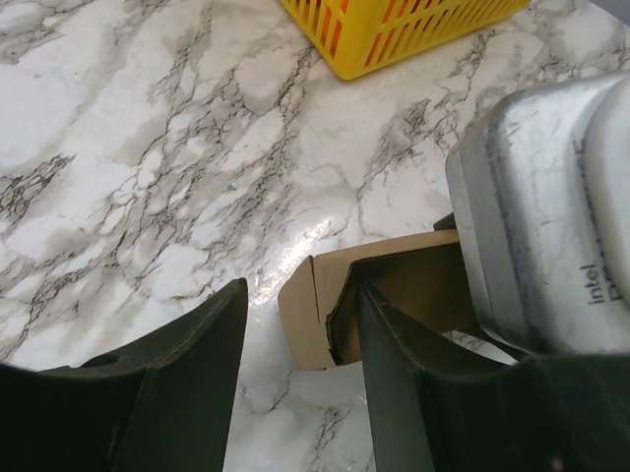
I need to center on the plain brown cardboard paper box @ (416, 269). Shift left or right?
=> Right.
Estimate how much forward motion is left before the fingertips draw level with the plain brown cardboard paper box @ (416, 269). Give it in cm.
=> 2.6 cm.
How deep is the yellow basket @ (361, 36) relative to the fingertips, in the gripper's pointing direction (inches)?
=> 9.0 in.
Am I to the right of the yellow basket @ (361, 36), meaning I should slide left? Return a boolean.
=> False
